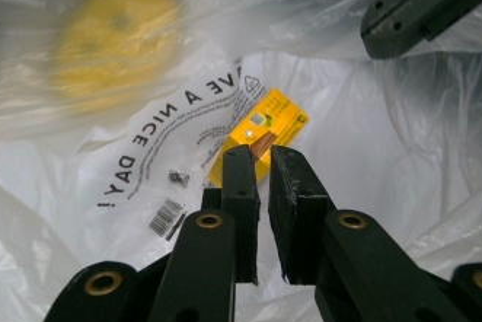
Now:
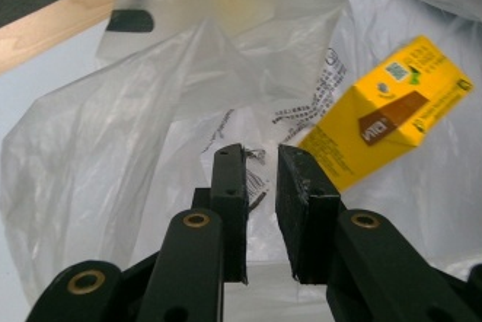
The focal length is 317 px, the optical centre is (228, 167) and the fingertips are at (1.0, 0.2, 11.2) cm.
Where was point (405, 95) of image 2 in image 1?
[262, 135]
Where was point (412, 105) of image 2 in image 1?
[267, 141]
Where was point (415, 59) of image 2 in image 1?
[269, 108]
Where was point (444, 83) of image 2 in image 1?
[288, 121]
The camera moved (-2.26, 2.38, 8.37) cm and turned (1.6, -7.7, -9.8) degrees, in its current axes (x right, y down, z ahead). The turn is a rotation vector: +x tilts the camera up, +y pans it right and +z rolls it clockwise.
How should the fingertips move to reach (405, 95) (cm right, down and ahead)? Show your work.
Match in image 1: (262, 135)
Lens distortion: small
Corrected for the turn = (262, 135) rotated by (-1.6, 7.7, 9.8) degrees = (310, 153)
Parallax in x = 310 - 405 = -95 px
Pixels from centre = 310 - 228 = 82 px
Depth = (focal length * move right - pixels from centre * move ahead) / parallax = (317 * (-2.26) - 82 * 8.37) / (-95) = (-716.42 - 686.34) / (-95) = -1402.76 / (-95) = 14.8 cm
Right of the camera = (x - centre x) * depth / focal length = (405 - 228) * 14.8 / 317 = 8.3 cm
Down from the camera = (y - centre y) * depth / focal length = (95 - 167) * 14.8 / 317 = -3.4 cm
Offset = (right, down, depth) - fingertips = (8.3, -3.4, 14.8) - (1.0, 0.2, 11.2) = (7.3, -3.6, 3.6) cm
Between the fingers? no
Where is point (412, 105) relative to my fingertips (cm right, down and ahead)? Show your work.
Match in image 1: (267, 141)
Lens distortion: small
Corrected for the turn = (267, 141) rotated by (-1.6, 7.7, 9.8) degrees = (314, 160)
Parallax in x = 314 - 412 = -98 px
Pixels from centre = 314 - 228 = 86 px
Depth = (focal length * move right - pixels from centre * move ahead) / parallax = (317 * (-2.26) - 86 * 8.37) / (-98) = (-716.42 - 719.82) / (-98) = -1436.24 / (-98) = 14.7 cm
Right of the camera = (x - centre x) * depth / focal length = (412 - 228) * 14.7 / 317 = 8.5 cm
Down from the camera = (y - centre y) * depth / focal length = (105 - 167) * 14.7 / 317 = -2.9 cm
Offset = (right, down, depth) - fingertips = (8.5, -2.9, 14.7) - (1.0, 0.2, 11.2) = (7.5, -3.1, 3.5) cm
Between the fingers? no
